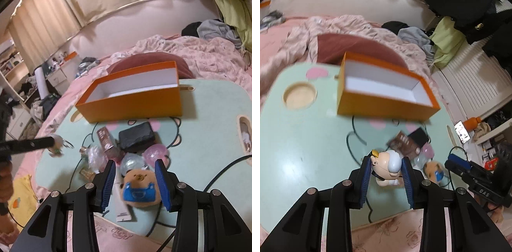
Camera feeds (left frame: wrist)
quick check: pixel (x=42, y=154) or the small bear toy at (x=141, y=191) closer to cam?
Going with the small bear toy at (x=141, y=191).

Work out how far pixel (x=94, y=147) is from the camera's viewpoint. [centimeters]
I'd estimate 20.4cm.

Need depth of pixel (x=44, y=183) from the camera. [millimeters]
Its depth is about 237mm.

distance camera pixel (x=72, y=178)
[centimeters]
The depth is 21.6cm.

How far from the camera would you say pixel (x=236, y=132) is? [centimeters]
It's about 13.7cm away.

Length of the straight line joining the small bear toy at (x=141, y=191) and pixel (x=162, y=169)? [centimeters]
Close to 5.0cm.

